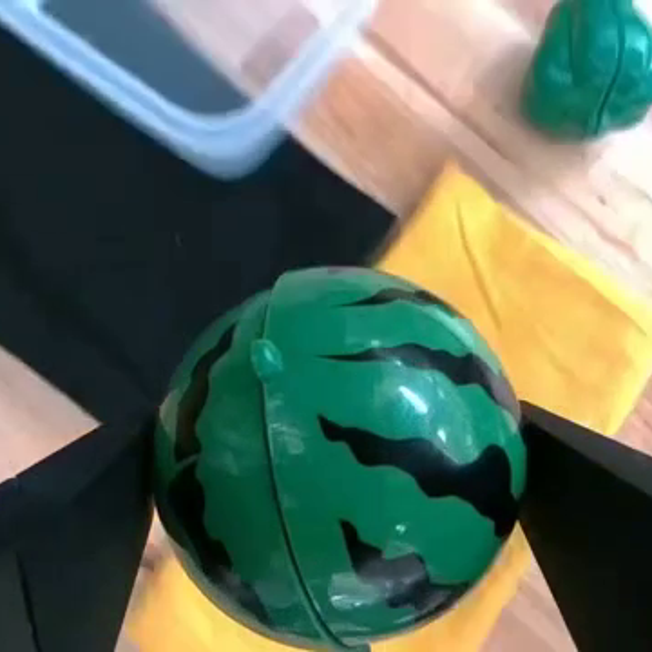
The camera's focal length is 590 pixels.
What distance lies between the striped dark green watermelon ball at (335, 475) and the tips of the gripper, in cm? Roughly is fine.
3
